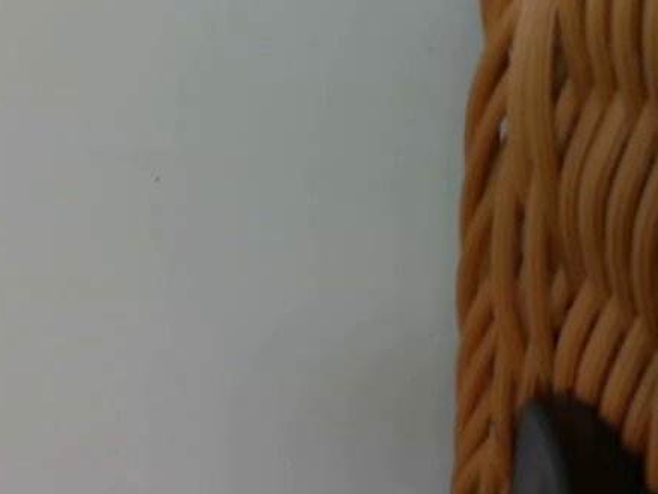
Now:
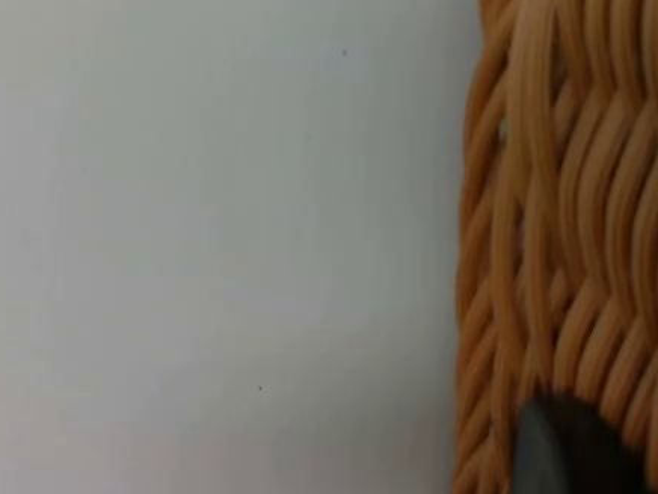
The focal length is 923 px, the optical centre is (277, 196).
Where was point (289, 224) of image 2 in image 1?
[162, 18]
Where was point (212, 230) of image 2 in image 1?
[87, 20]
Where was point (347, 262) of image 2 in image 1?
[225, 58]
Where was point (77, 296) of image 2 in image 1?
out of view
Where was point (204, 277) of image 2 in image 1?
[85, 65]
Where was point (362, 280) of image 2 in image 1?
[241, 76]
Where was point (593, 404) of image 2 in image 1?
on the gripper
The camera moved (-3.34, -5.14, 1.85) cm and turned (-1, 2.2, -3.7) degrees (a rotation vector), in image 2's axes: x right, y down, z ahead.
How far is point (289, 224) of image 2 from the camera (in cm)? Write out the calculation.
Same point in image 1: (162, 18)
Lens distortion: small
With the camera's turn undone = (162, 18) rotated by (1, -2.2, 3.7) degrees = (138, -8)
Disparity in y = -8 − 224 = -232 px
Pixels from centre = -8 − 196 = -204 px
Depth = (focal length × move down − pixels from centre × move ahead) ÷ disparity = (923 × (-5.14) − (-204) × 1.85) ÷ (-232) = (-4744.22 − (-377.4)) ÷ (-232) = -4366.82 ÷ (-232) = 18.8 cm
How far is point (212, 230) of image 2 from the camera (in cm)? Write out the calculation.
Same point in image 1: (87, 20)
Lens distortion: small
With the camera's turn undone = (87, 20) rotated by (1, -2.2, 3.7) degrees = (61, -12)
Disparity in y = -12 − 230 = -242 px
Pixels from centre = -12 − 196 = -208 px
Depth = (focal length × move down − pixels from centre × move ahead) ÷ disparity = (923 × (-5.14) − (-208) × 1.85) ÷ (-242) = (-4744.22 − (-384.8)) ÷ (-242) = -4359.42 ÷ (-242) = 18.0 cm
